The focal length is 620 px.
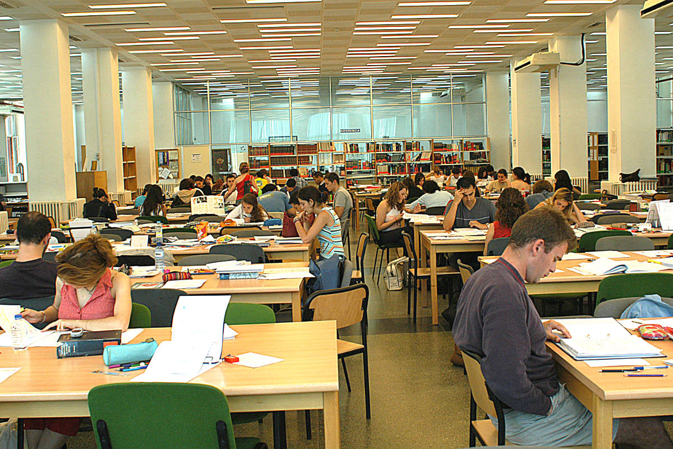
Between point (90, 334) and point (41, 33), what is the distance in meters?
9.62

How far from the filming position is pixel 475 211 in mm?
6871

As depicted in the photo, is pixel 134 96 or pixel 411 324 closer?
pixel 411 324

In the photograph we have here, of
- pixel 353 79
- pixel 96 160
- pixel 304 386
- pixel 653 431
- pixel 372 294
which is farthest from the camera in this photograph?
pixel 353 79

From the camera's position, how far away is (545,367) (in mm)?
2447

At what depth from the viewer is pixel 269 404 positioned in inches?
88.7

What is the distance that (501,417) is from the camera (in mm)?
2381

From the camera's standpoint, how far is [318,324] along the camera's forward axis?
3.10 meters

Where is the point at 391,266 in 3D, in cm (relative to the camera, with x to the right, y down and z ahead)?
(64, 50, 730)

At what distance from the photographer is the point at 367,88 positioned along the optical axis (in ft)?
65.6

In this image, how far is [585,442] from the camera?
2.41 m

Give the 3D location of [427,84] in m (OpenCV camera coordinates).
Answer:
(2.94, -4.54, 20.14)

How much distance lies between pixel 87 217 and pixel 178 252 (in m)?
4.11

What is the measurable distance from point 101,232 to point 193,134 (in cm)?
1317

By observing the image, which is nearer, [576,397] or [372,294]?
[576,397]

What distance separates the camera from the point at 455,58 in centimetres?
1669

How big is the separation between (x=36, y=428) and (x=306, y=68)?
15.6m

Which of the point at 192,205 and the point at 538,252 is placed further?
the point at 192,205

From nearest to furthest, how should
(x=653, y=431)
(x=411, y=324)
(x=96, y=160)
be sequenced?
(x=653, y=431), (x=411, y=324), (x=96, y=160)

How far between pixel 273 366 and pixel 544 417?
3.54 ft

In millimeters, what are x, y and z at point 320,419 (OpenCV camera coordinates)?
(-97, 1186, 3773)

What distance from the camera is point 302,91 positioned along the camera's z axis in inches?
787

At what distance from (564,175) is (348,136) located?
36.8 ft
